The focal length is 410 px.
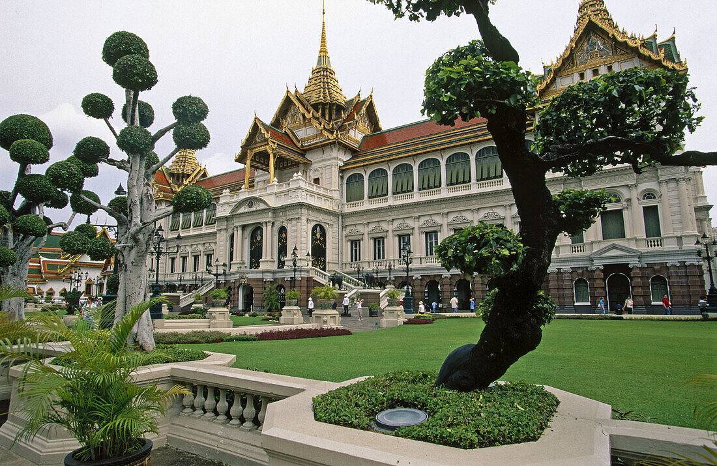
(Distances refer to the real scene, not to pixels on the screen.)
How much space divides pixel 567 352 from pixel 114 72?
40.4 feet

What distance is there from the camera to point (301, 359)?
8.86 metres

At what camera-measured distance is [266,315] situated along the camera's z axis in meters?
27.5

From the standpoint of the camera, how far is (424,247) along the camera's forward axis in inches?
1374

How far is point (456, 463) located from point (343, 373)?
4.53m

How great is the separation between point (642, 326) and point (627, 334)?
4.83 meters

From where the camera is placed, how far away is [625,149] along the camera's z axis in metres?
4.56

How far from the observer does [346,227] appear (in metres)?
38.9

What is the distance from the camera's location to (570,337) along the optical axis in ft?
42.9

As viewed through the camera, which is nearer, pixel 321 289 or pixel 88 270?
pixel 321 289

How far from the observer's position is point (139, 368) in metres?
5.85

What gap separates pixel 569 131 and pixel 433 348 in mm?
7189

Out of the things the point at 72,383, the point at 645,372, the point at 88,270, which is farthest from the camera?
the point at 88,270

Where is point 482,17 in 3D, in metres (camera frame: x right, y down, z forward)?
(1.32, -2.30, 4.41)

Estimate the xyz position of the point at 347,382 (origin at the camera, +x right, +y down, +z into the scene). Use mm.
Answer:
(-137, 1903, 5254)

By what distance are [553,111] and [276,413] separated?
4.66 metres

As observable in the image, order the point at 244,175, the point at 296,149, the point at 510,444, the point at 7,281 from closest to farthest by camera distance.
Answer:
the point at 510,444 < the point at 7,281 < the point at 296,149 < the point at 244,175

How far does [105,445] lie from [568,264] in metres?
29.8

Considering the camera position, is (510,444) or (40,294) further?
(40,294)

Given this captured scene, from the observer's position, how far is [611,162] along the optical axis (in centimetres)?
509

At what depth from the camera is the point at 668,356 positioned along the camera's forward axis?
866cm

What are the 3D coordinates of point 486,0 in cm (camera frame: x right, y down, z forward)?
(139, -251, 446)

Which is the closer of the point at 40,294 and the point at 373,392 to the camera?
the point at 373,392
